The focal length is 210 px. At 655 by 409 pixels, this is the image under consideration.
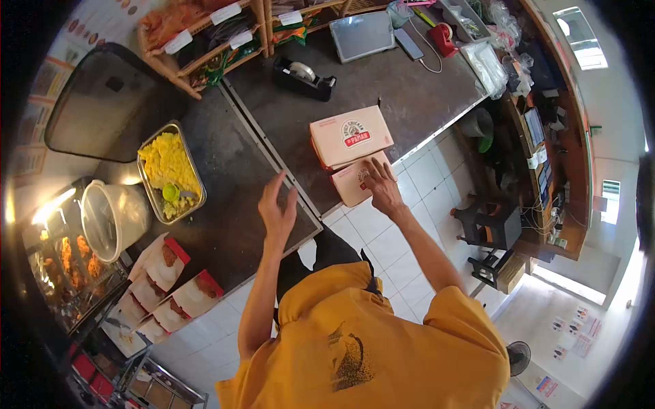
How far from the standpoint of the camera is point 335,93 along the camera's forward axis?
62.3cm

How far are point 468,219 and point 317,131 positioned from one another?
171.7 cm

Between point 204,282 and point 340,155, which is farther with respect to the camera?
point 204,282

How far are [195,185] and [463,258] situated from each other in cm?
239.4

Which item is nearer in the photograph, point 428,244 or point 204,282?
point 428,244

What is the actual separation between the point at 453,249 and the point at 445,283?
180.8 centimetres

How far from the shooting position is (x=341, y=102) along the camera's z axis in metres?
0.633

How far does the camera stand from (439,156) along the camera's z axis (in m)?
1.657

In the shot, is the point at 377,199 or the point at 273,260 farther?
the point at 377,199

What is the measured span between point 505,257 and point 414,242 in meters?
1.871

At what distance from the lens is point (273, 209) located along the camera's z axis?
1.390 ft

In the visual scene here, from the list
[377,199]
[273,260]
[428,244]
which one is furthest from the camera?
[377,199]

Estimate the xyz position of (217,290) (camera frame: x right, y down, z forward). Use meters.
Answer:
(-0.406, 0.306, 0.608)

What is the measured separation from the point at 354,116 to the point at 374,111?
0.057m

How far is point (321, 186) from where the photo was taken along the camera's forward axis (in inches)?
26.09

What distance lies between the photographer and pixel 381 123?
1.586 feet

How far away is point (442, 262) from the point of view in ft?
1.443

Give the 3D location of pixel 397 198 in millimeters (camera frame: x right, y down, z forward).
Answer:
(169, -13, 538)

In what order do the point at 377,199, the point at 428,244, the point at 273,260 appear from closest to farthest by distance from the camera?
1. the point at 273,260
2. the point at 428,244
3. the point at 377,199

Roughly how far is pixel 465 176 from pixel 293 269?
5.381 ft

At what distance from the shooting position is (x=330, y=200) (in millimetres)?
670

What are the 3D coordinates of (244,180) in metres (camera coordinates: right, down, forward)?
(-0.272, -0.071, 0.604)

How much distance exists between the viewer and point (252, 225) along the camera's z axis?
2.052 feet
